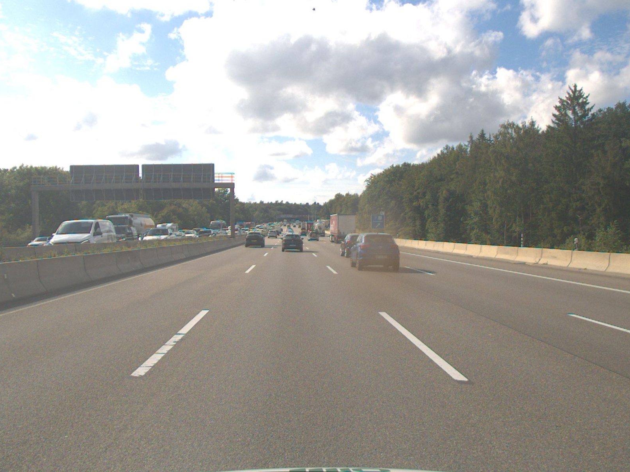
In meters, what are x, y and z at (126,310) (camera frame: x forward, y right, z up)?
(12.51, -3.71, -1.40)

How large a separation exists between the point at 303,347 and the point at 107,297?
7.77m

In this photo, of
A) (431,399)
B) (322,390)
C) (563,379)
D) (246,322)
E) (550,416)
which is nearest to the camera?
(550,416)

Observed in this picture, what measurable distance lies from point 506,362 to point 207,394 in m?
3.76

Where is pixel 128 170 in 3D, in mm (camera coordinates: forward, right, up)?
(78982, -23279, 7803)

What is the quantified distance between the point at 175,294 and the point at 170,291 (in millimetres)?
619

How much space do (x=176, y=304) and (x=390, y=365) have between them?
7162mm

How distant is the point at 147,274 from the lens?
22831mm

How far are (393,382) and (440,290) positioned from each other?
11.0 m

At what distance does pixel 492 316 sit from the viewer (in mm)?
12059

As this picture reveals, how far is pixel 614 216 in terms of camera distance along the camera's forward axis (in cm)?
7813

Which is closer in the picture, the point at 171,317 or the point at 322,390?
the point at 322,390

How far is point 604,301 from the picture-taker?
48.9 feet

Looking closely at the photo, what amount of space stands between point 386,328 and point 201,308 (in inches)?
171

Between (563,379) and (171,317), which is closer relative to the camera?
(563,379)

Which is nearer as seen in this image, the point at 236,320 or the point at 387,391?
the point at 387,391

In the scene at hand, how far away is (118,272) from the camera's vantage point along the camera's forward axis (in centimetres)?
2194

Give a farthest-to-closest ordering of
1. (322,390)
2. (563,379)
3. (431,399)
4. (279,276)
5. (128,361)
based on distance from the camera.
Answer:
(279,276) > (128,361) > (563,379) > (322,390) > (431,399)

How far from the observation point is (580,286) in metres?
19.0

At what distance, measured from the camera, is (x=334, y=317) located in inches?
459

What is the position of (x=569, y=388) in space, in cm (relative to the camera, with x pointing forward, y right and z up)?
(647, 257, -148)

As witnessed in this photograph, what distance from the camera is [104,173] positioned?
3105 inches

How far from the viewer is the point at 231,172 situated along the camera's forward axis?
78003mm
